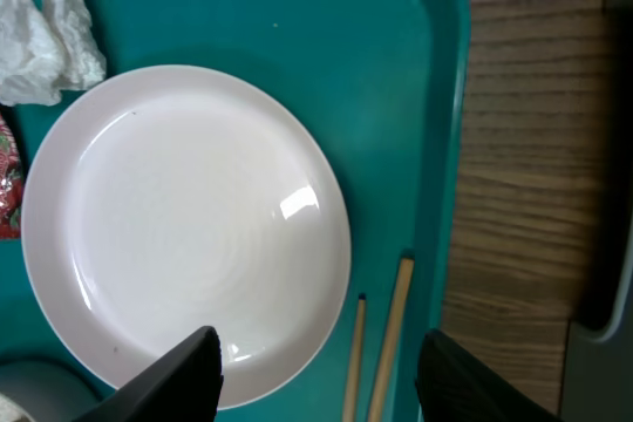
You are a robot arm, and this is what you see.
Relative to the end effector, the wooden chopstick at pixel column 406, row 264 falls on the right.
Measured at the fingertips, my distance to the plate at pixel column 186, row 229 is 14.3 centimetres.
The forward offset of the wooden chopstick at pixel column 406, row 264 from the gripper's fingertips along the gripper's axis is 9.8 centimetres.
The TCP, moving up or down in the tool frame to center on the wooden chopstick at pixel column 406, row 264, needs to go 3.8 centimetres down.
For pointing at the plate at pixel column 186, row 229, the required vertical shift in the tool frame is down.
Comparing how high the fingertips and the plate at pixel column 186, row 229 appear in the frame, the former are lower.
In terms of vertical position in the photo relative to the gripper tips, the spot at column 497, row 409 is further down.
